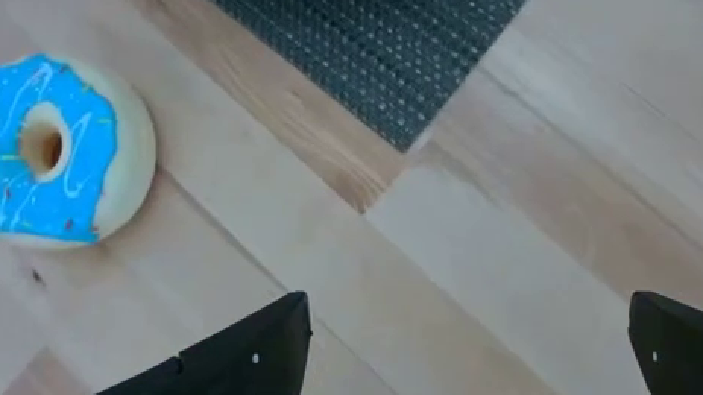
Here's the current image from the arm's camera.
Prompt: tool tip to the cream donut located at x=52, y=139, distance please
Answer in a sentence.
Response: Measured at the fingertips, my distance to the cream donut located at x=52, y=139 is 202 mm.

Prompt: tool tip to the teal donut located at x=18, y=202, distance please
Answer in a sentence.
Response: Measured at the fingertips, my distance to the teal donut located at x=18, y=202 is 192 mm.

